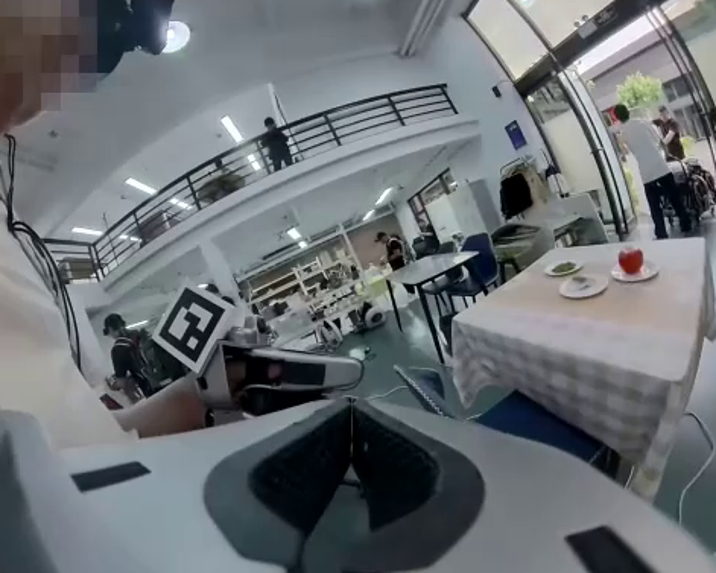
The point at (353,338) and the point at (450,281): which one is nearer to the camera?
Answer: the point at (450,281)
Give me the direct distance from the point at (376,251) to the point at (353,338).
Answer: 297cm
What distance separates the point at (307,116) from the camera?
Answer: 333cm
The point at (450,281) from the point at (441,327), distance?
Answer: 76cm
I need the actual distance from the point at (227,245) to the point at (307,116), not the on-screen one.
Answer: 269cm
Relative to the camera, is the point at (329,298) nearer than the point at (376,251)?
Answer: yep
